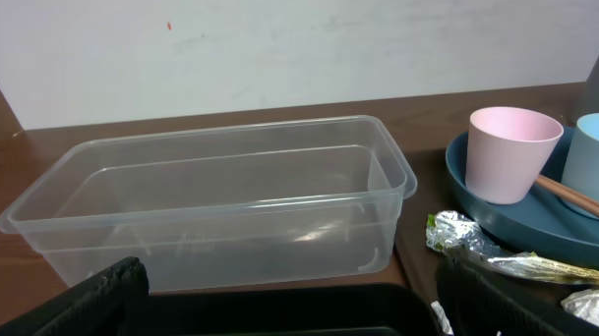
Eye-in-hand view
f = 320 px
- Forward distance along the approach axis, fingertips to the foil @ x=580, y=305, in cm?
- 8.1cm.
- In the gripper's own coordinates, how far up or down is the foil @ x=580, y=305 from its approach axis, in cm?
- Down 11.3cm.
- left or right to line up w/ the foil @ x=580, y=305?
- Right.
